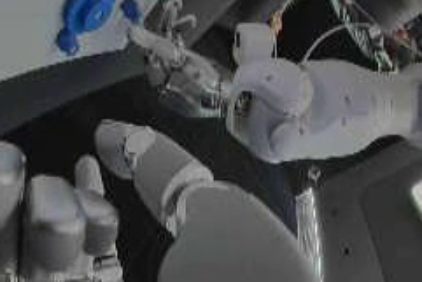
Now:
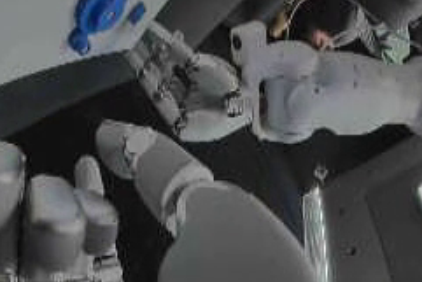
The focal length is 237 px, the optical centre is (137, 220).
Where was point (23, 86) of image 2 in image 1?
[12, 87]
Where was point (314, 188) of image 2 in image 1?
[307, 188]
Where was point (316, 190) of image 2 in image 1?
[309, 190]
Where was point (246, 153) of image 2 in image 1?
[242, 154]
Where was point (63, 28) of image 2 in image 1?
[51, 29]
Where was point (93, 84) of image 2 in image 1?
[84, 85]
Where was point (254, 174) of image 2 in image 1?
[248, 174]
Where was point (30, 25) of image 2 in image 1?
[17, 26]
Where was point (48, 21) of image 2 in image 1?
[35, 22]
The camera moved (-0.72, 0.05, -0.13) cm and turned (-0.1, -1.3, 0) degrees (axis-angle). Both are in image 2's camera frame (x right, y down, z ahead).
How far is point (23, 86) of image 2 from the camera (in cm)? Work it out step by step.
Same point in image 1: (12, 87)
Lens distortion: too large to triangulate
Depth: about 24.1 cm
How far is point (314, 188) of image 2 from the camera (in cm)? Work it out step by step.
Same point in image 1: (307, 188)
Lens distortion: too large to triangulate
Depth: about 264.3 cm
